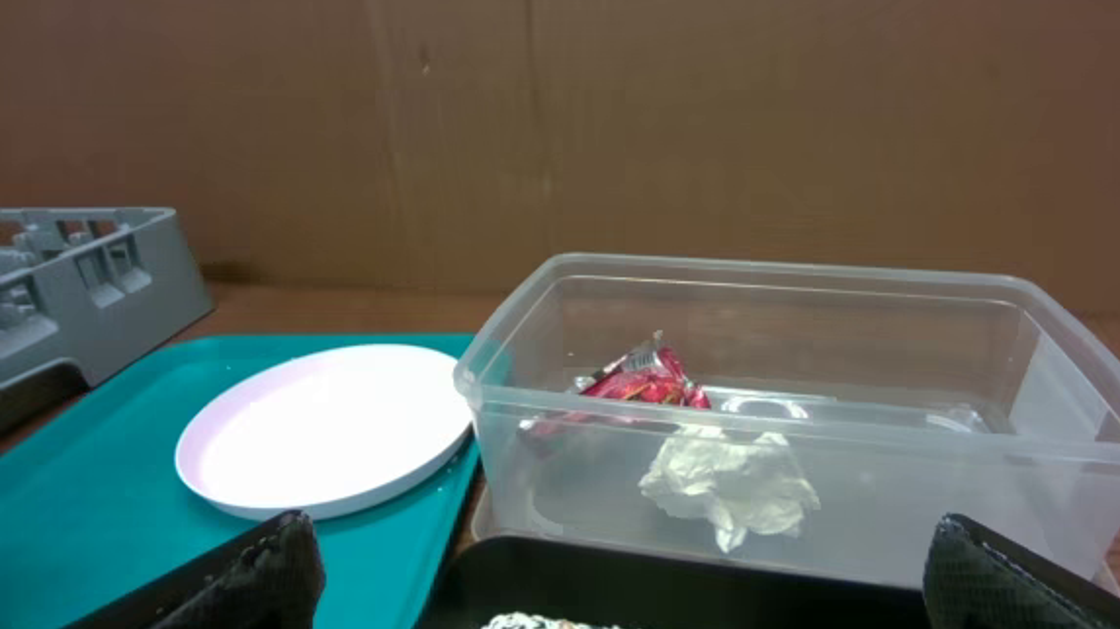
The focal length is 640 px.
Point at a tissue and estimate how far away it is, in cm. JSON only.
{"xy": [724, 481], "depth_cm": 29.6}
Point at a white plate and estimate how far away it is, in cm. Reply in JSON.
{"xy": [341, 424], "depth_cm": 43.3}
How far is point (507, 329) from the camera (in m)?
0.36
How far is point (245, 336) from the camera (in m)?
0.54
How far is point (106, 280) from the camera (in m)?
0.52
